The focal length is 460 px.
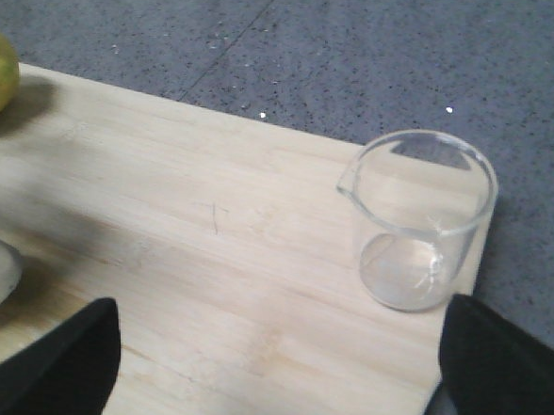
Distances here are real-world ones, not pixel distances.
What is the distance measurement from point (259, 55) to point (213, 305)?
0.712 ft

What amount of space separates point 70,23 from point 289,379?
382 mm

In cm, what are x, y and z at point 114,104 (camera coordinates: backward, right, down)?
(-30.2, -10.5, -6.6)

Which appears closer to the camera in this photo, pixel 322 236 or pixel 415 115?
pixel 322 236

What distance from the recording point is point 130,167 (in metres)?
0.264

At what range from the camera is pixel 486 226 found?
0.682 ft

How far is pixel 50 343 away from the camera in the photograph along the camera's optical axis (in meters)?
0.092

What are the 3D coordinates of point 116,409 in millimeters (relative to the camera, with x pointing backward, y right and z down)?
(-104, -35, 45)

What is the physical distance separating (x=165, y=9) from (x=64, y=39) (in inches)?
3.50

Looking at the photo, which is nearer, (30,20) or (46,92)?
(46,92)

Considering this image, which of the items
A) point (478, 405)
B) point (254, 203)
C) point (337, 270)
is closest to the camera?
point (478, 405)

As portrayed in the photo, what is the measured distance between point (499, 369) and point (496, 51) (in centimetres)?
29.2

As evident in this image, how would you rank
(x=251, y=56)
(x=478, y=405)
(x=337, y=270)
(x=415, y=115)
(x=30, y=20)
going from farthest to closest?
(x=30, y=20) > (x=251, y=56) > (x=415, y=115) > (x=337, y=270) > (x=478, y=405)

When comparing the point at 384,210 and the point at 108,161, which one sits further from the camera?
the point at 108,161

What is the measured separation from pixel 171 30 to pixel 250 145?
7.22 inches

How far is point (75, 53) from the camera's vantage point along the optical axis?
1.256 feet

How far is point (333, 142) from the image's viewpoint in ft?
0.837

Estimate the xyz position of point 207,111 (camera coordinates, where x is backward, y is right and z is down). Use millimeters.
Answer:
(-287, -43, -60)

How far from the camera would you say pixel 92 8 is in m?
0.429

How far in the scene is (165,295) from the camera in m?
0.208

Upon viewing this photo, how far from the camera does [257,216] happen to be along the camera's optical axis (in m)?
0.230

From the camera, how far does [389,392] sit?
169mm

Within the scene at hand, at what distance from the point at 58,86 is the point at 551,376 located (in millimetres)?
336
